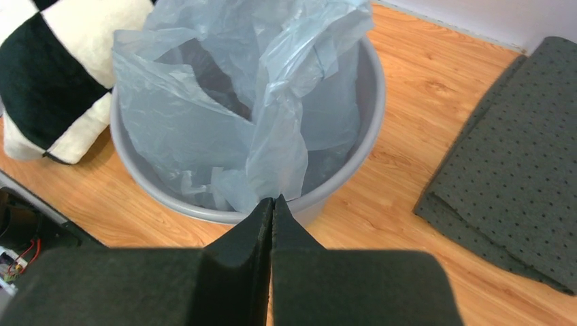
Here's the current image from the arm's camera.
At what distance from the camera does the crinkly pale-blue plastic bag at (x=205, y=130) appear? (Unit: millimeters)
202
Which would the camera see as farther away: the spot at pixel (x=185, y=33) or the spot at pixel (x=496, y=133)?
spot at pixel (x=496, y=133)
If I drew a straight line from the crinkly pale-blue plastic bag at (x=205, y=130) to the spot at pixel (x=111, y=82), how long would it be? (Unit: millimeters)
394
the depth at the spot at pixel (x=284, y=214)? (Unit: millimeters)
112
